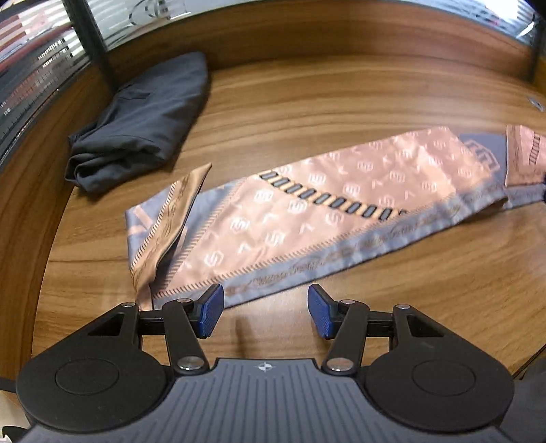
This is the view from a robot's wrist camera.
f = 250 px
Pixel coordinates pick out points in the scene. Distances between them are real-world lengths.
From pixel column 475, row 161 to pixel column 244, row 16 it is 18.4 inches.
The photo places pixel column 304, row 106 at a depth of 13.1 inches.
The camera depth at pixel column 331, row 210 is 9.1 inches.
